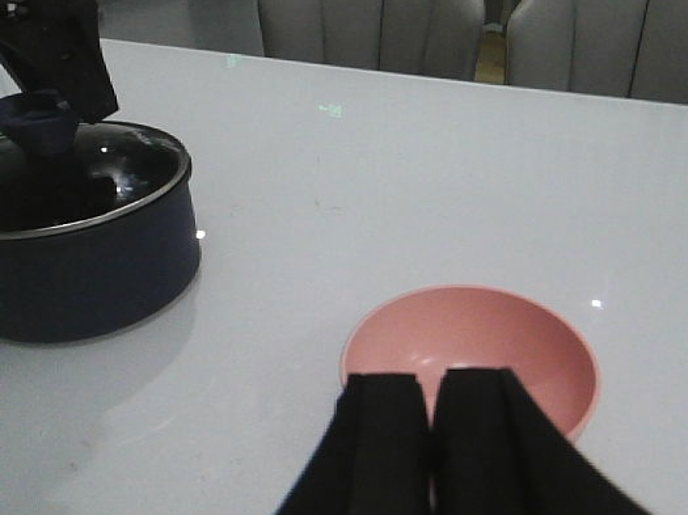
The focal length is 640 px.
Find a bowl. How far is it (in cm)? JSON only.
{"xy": [429, 330], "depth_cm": 39.6}
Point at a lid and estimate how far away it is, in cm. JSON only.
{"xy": [118, 167], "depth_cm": 44.6}
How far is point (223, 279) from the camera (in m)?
0.49
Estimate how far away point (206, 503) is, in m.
0.33
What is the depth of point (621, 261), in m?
0.53
